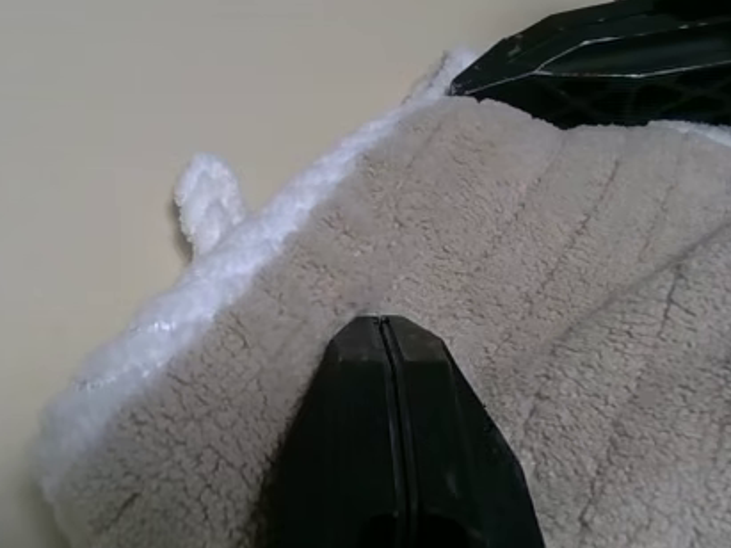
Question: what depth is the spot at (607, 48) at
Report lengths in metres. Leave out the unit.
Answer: 0.189

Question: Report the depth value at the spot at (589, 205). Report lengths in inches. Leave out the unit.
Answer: 7.8

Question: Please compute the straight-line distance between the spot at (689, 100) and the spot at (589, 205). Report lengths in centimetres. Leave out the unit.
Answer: 3.7

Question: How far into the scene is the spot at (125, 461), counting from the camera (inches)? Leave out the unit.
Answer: 5.4

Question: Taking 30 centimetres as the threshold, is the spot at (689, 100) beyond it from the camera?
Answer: Nope

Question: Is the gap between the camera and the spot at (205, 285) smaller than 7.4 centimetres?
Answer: Nope

